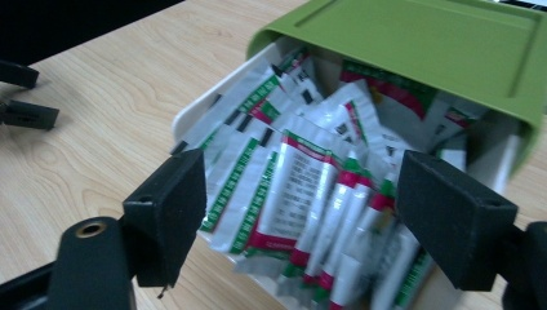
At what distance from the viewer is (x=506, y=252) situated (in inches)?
2.46

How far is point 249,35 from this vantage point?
427 mm

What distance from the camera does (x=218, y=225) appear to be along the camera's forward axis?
14.7cm

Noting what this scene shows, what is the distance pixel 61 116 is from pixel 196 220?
0.317m

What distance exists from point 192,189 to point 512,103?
134 millimetres

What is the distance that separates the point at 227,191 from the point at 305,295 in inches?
2.59

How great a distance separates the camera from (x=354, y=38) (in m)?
0.159

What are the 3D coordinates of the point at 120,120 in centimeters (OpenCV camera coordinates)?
(-16.8, -3.7, 30.7)

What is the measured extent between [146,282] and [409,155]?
8.5 cm

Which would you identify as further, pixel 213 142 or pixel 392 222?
pixel 213 142

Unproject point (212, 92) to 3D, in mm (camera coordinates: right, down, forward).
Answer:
(-32, -33, 149)

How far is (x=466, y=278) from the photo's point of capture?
0.219 feet

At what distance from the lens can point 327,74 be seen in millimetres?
194

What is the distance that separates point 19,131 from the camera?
0.299 metres

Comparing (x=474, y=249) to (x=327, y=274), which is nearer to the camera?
(x=474, y=249)

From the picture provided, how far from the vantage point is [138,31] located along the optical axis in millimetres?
442

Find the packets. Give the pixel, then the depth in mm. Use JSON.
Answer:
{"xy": [303, 187], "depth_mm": 147}

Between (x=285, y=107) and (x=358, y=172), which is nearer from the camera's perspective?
(x=358, y=172)
